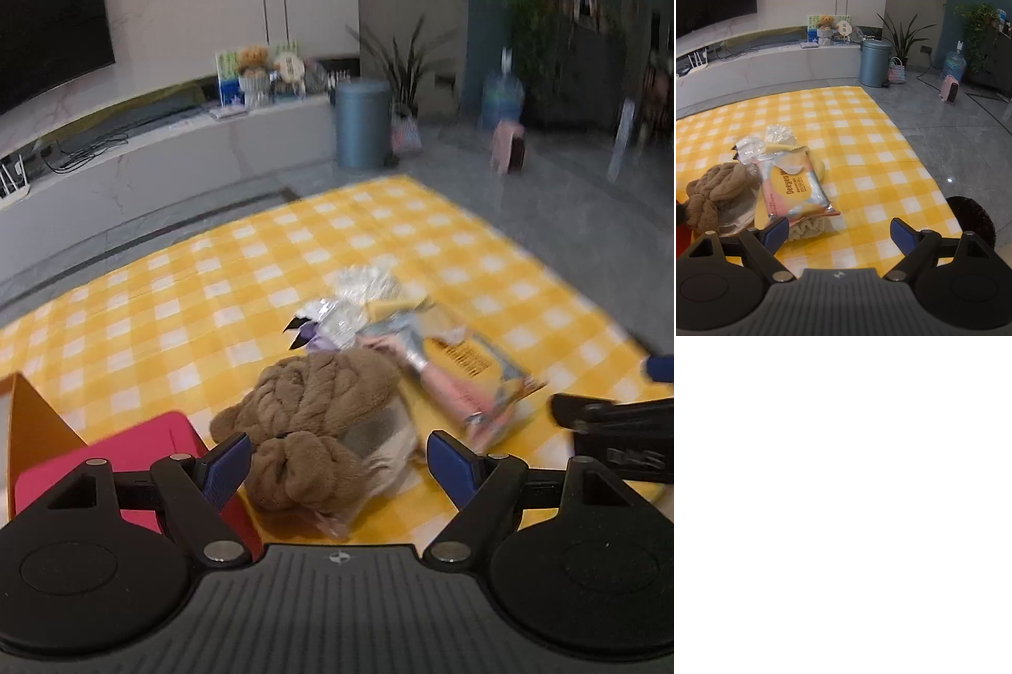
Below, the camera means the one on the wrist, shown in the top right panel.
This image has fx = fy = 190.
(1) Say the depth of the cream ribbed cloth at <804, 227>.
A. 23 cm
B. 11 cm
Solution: A
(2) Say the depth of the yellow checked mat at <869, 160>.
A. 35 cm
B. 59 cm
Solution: A
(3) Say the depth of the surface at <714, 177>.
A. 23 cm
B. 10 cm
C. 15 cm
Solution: A
